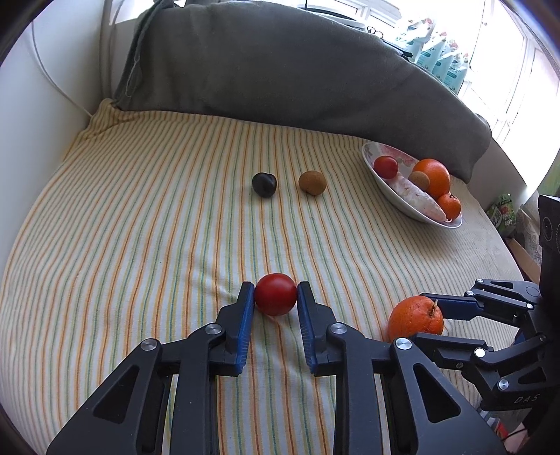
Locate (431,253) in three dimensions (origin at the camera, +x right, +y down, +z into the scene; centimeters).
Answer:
(17.6, 2.4, 19.7)

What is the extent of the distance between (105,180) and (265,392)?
0.233 meters

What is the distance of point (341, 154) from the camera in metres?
0.291

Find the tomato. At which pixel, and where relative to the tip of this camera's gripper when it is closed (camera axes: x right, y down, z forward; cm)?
(275, 294), offset (0.0, -0.2, -1.8)

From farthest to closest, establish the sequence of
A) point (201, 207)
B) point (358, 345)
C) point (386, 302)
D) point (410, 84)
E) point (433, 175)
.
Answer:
point (410, 84), point (433, 175), point (201, 207), point (386, 302), point (358, 345)

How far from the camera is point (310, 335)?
7.7cm

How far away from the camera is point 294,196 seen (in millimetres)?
206

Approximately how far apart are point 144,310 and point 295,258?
0.111 metres

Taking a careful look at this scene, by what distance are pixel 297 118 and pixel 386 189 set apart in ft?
0.587

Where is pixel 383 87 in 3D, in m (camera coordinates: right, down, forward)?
(0.170, -0.229, 0.253)

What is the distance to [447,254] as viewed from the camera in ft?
0.662

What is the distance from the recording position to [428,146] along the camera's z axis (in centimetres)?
34.3

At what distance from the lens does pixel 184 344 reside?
69 millimetres

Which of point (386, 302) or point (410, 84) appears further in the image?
point (410, 84)

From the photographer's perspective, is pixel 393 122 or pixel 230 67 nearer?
pixel 230 67

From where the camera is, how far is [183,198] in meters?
0.174

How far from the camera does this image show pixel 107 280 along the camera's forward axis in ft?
0.361

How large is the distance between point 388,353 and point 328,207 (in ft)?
0.519
